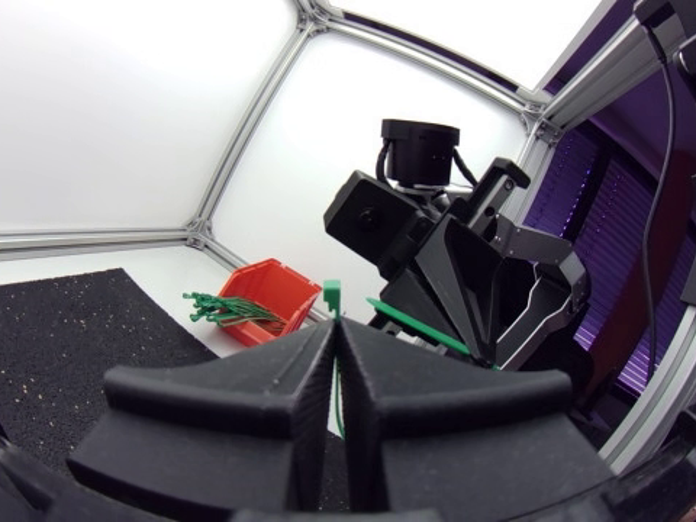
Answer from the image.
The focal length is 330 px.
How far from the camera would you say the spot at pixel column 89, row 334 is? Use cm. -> Looking through the camera, the spot at pixel column 89, row 334 is about 35 cm away.
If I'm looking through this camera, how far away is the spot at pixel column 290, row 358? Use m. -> In camera coordinates, the spot at pixel column 290, row 358 has a depth of 0.07 m.
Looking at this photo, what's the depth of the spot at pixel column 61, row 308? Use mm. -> The estimated depth of the spot at pixel column 61, row 308 from the camera is 347 mm.
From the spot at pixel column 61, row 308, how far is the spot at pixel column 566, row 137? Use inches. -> From the spot at pixel column 61, row 308 to the spot at pixel column 566, row 137 it is 120 in.
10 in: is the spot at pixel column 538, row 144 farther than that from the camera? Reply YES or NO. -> YES.
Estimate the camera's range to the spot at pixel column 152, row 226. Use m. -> From the viewpoint of this photo, the spot at pixel column 152, row 226 is 0.75 m away.
